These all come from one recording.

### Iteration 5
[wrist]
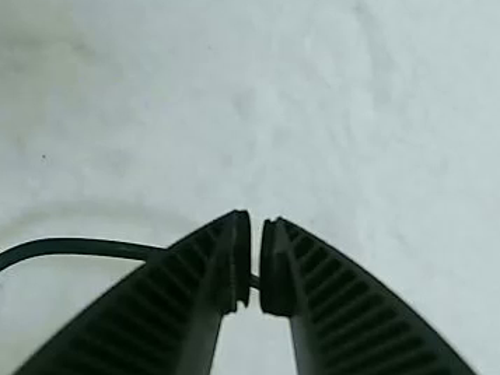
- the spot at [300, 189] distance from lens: 216 mm
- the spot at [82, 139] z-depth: 213 mm

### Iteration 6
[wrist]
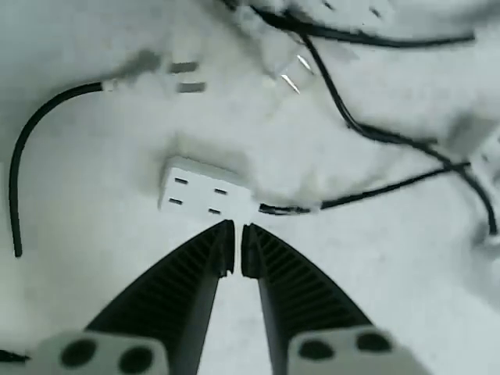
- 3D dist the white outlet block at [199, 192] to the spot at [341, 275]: 113 mm
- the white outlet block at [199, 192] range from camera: 205 mm
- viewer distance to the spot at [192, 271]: 106 mm

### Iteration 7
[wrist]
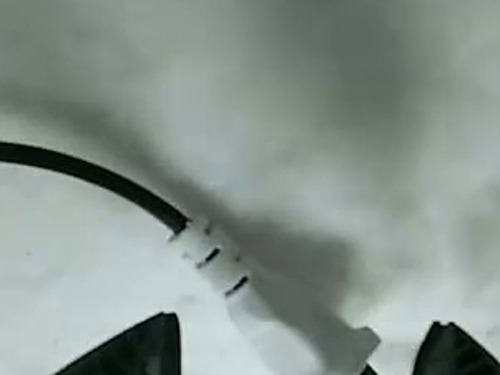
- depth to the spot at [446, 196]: 142 mm
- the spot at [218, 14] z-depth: 124 mm
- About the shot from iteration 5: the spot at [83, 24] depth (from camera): 202 mm
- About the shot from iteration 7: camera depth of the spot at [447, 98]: 132 mm
